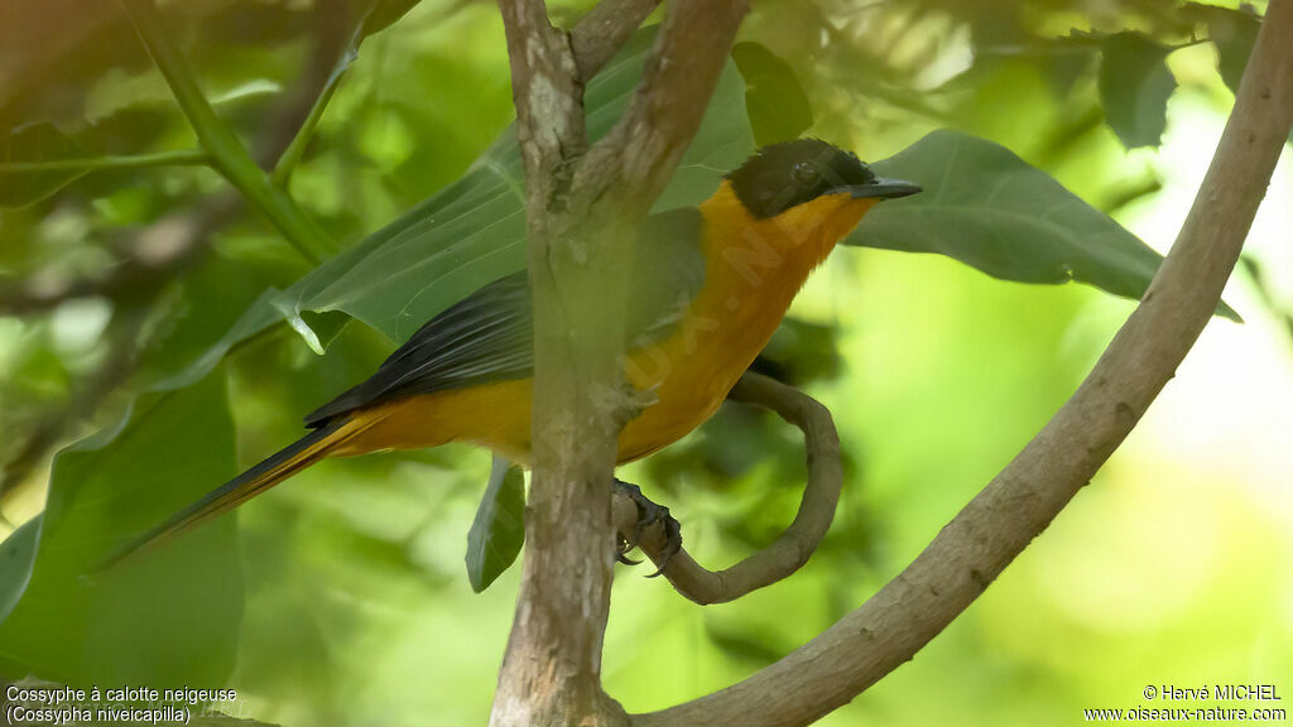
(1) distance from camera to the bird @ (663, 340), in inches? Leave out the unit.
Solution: 13.6
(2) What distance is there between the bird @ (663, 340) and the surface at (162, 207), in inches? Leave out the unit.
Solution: 6.3
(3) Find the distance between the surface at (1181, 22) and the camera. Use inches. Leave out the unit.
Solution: 14.9
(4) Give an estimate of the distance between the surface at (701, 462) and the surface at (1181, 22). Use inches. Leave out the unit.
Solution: 6.4
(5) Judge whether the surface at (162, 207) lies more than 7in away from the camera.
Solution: Yes
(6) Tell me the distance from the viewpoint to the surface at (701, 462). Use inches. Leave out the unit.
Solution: 17.2
